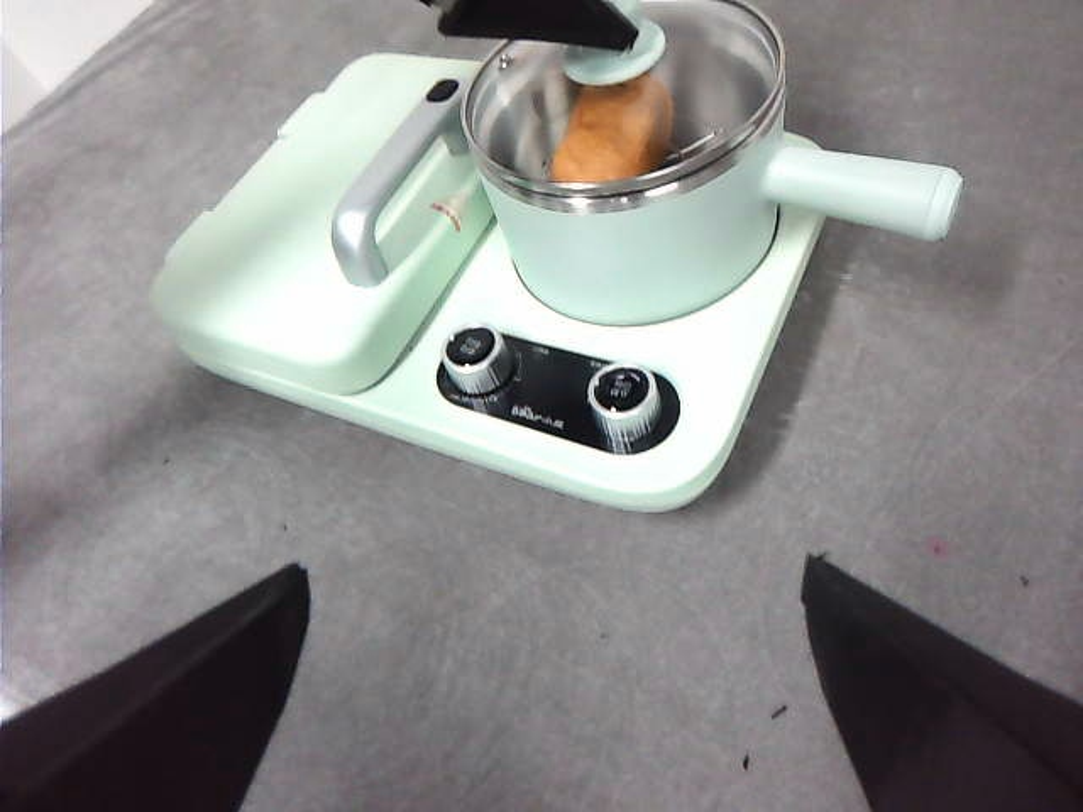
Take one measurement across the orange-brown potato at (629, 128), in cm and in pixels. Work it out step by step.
Actual span ≈ 5.4 cm
Endpoints: (567, 128), (670, 128)
Apparent span = 670 − 567 = 103 px
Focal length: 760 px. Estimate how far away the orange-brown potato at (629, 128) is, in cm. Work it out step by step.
Distance = focal length × actual span / apparent span = 760 × 5.4 / 103 = 39.8 cm
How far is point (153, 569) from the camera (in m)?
0.442
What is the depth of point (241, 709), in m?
0.101
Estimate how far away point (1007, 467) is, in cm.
37.3
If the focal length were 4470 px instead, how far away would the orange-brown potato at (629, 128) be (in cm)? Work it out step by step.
Distance = focal length × actual span / apparent span = 4470 × 5.4 / 103 = 234.3 cm
